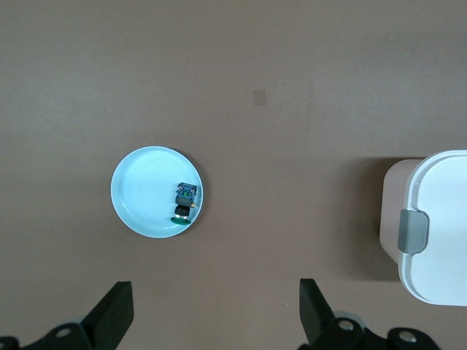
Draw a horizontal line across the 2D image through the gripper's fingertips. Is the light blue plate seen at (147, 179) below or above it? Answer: Above.
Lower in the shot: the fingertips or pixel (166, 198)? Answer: The fingertips.
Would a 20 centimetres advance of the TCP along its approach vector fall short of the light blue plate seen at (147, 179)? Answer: Yes.
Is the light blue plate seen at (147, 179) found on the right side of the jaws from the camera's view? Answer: No.
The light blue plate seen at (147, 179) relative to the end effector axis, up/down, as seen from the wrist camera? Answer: 2.5 centimetres up.
